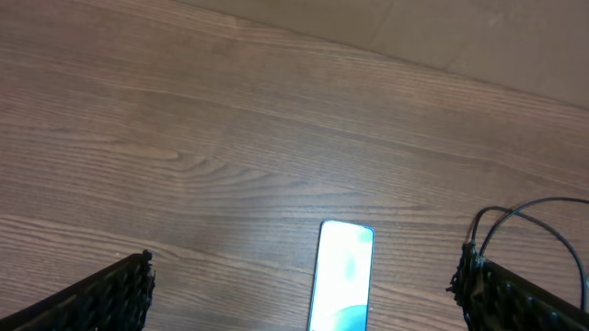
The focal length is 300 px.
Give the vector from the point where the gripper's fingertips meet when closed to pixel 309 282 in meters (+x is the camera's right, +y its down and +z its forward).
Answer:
(0.020, 0.121, 0.301)

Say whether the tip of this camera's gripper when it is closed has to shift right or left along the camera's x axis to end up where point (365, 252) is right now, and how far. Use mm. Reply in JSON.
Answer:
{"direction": "right", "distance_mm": 98}

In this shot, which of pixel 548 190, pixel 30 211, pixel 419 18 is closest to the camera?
pixel 30 211

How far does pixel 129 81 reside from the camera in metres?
0.44

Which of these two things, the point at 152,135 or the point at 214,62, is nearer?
the point at 152,135

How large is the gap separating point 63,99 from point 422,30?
1.783ft

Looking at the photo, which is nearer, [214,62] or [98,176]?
[98,176]

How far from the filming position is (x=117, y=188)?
395 millimetres

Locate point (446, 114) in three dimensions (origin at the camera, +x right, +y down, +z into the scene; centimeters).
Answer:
(25.8, -8.8, 50.8)

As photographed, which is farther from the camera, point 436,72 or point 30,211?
point 436,72

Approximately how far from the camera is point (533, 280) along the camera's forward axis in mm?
443

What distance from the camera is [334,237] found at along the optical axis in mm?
411

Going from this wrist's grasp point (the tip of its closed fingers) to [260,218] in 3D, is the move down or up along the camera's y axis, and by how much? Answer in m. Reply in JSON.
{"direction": "down", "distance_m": 0.038}

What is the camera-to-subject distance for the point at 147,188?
0.40 meters

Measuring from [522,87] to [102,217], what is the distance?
71.1 cm

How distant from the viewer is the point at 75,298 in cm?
6.2

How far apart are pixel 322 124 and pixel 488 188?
0.940ft

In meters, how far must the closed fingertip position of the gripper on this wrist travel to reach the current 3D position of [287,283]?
0.32

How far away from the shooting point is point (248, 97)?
1.521 ft

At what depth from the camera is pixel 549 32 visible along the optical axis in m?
0.43

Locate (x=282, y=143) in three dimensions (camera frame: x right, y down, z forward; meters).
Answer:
(-0.020, -0.033, 0.449)

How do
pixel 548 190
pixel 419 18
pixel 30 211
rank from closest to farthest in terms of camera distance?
pixel 30 211 → pixel 419 18 → pixel 548 190

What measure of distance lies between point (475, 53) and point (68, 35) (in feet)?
2.11

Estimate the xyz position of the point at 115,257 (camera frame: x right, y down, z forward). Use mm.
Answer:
(-225, 115, 370)

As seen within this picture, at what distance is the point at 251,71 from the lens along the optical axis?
0.48m

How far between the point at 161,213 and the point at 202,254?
0.250 ft

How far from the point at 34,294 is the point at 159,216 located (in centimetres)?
15.9
